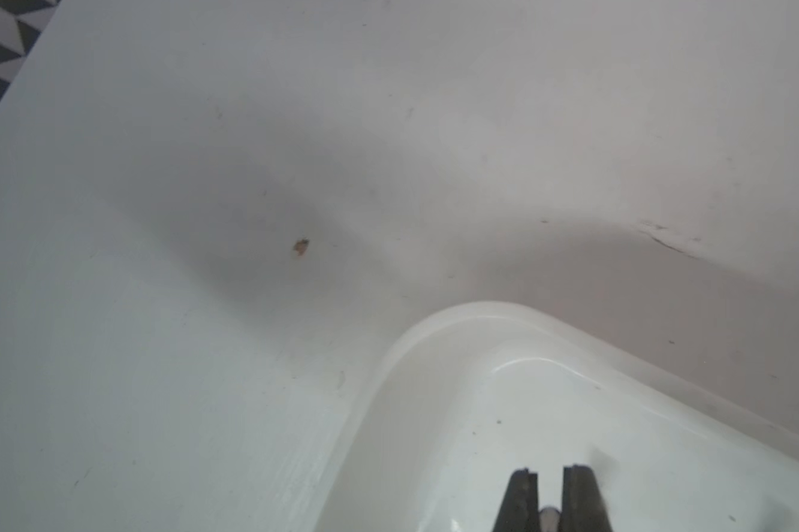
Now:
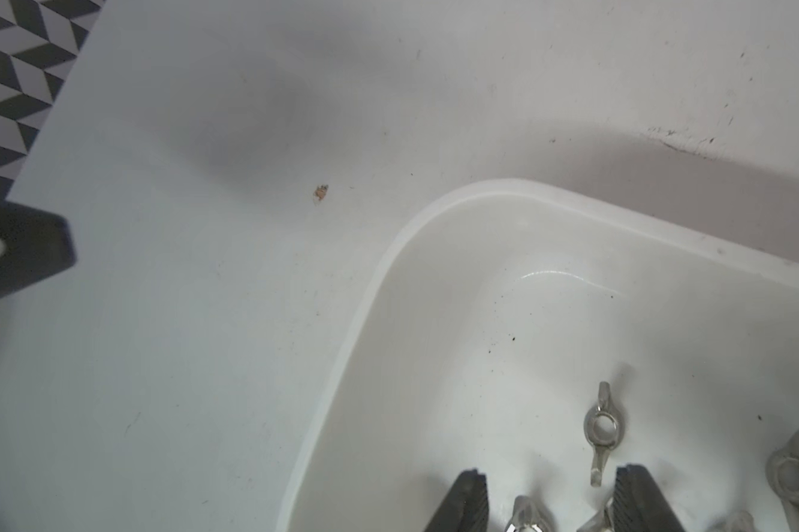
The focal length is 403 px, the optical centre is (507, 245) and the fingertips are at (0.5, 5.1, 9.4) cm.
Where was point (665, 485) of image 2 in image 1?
out of view
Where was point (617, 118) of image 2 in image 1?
[607, 208]
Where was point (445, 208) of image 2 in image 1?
[436, 328]
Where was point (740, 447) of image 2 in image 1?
out of view
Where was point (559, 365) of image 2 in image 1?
[540, 448]
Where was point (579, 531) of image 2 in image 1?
out of view
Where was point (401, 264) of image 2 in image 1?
[392, 379]
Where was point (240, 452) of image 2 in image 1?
[204, 520]
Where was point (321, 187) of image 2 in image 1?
[301, 241]
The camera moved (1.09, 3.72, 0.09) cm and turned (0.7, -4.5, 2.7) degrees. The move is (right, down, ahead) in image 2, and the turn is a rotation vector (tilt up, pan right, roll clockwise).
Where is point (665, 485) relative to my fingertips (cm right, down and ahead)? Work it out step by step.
Same point in image 1: out of view, so can't triangulate
Estimated depth: about 14.7 cm
Right of the camera: about 5.8 cm
Down from the camera: about 8.2 cm
Offset = (right, down, depth) - fingertips = (5.8, 8.2, 14.7) - (0.5, 5.1, 9.4) = (5.3, 3.1, 5.3) cm
Between the fingers? no
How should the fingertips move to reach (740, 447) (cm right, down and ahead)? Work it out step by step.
Same point in image 1: out of view, so can't triangulate
Estimated depth: about 14.1 cm
Right of the camera: about 8.1 cm
Down from the camera: about 6.6 cm
Offset = (right, down, depth) - fingertips = (8.1, 6.6, 14.1) - (0.5, 5.1, 9.4) = (7.6, 1.5, 4.7) cm
Between the fingers? no
